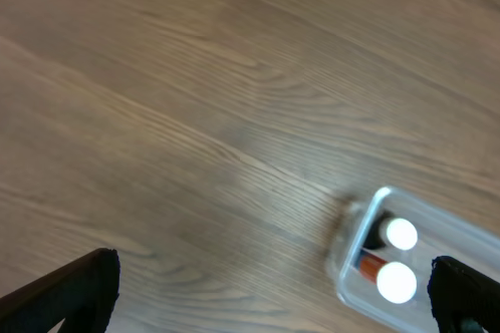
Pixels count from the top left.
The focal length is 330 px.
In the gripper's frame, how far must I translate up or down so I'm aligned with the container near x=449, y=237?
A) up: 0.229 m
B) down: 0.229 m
B
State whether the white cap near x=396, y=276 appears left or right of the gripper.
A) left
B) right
B
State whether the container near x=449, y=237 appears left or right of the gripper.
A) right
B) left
A
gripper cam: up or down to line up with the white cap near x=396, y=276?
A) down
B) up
A
